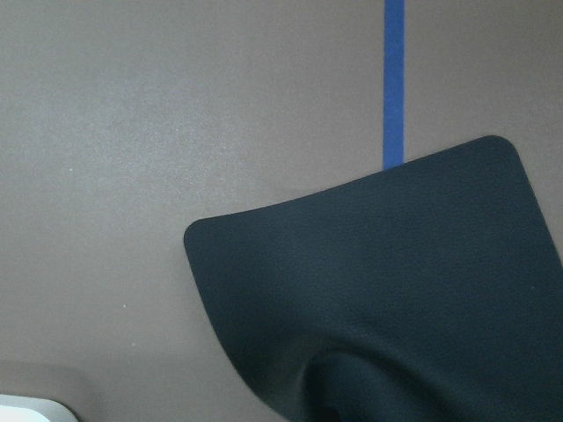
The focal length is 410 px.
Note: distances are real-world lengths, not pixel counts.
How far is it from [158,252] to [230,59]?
11.3cm

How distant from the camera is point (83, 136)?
0.763 feet

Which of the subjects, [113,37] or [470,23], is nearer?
[470,23]

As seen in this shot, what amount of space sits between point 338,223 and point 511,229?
0.264ft

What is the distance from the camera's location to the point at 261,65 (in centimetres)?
22.0

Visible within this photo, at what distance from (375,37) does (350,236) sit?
0.104 m

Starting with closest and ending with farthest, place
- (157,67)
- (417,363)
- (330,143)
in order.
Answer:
(417,363), (330,143), (157,67)

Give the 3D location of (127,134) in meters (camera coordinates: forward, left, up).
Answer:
(0.229, 0.087, 0.042)

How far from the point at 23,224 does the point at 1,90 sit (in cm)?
8.5

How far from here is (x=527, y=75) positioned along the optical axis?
19.5cm

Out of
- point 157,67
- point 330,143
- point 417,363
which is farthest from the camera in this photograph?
point 157,67

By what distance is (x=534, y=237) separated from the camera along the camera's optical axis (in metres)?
0.187

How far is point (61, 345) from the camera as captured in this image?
221mm

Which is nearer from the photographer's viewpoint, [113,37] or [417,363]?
[417,363]

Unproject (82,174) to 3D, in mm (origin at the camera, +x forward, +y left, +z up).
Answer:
(230, 113, 20)

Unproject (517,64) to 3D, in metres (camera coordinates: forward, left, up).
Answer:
(0.196, -0.114, 0.070)

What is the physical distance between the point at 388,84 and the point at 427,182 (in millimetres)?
54

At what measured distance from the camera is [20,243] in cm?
23.0

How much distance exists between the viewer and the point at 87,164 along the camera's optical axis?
23.0 cm

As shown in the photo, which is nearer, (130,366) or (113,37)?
(130,366)

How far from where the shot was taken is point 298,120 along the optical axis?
21.3 centimetres

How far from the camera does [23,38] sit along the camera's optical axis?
9.71 inches

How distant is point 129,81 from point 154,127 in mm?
32
